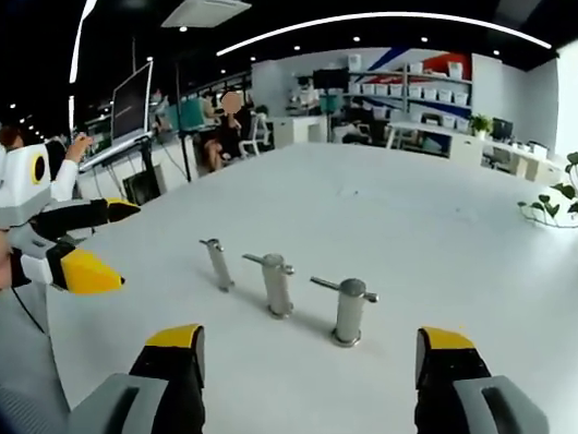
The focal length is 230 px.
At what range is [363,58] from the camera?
426.5 cm

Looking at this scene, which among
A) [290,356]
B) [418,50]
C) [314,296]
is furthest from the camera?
[418,50]

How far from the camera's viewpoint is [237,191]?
532 mm

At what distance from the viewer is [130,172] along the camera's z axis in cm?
161.5

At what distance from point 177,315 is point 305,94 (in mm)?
4759

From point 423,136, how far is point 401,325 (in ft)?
15.75

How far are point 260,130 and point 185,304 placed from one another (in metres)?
3.81

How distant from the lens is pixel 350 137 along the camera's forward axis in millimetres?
4496

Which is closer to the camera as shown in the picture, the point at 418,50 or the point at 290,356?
the point at 290,356

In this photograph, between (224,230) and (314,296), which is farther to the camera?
(224,230)

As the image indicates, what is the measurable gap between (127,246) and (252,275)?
265 millimetres

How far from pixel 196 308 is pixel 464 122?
5218mm

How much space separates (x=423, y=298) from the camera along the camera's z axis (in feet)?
0.67

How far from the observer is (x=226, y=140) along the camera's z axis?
7.695ft

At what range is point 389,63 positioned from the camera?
13.154 ft

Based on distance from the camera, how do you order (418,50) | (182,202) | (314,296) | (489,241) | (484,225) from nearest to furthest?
(314,296)
(489,241)
(484,225)
(182,202)
(418,50)

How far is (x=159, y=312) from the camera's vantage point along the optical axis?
0.701 ft

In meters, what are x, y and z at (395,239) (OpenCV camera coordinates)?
(0.152, 0.031, 0.306)

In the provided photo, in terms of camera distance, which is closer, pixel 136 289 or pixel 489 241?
pixel 136 289

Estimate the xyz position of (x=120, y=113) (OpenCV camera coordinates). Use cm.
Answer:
(-64.0, -39.8, 63.9)

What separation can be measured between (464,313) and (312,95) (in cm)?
473.0

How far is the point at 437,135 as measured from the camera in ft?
12.22

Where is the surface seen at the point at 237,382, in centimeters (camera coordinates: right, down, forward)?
(-4.3, 13.0, 14.6)
